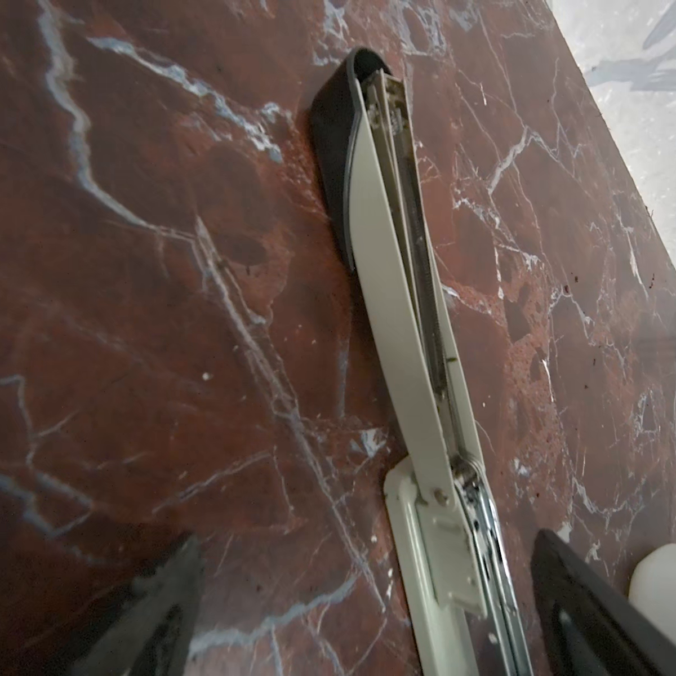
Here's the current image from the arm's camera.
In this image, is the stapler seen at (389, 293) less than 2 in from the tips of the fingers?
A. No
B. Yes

A

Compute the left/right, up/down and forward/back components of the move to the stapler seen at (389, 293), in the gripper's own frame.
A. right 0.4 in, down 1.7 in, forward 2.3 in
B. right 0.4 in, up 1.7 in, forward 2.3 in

B

